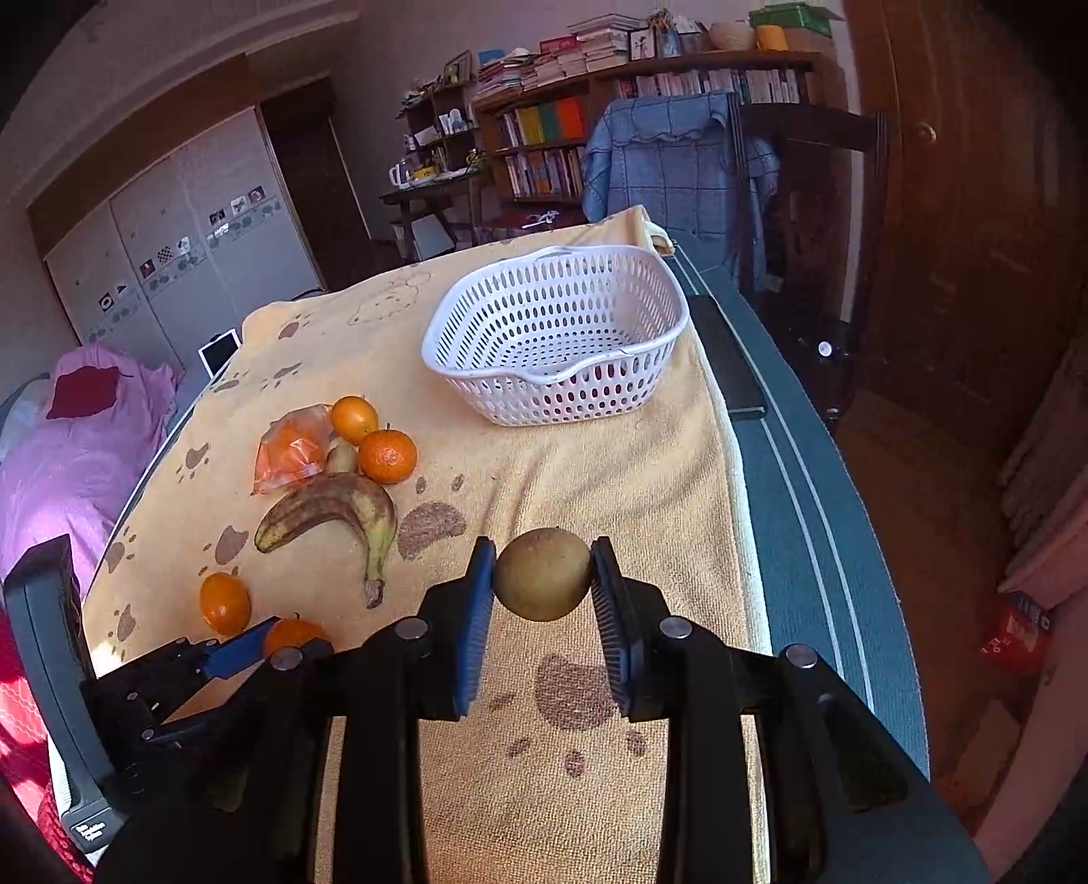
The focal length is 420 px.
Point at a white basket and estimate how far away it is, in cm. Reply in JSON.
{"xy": [561, 332], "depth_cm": 35.4}
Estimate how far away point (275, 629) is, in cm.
17.3
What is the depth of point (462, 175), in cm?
174.5
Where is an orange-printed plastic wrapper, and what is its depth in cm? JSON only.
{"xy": [292, 449], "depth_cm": 26.8}
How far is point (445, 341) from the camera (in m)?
0.28
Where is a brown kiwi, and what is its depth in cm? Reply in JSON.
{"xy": [542, 572], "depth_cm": 11.0}
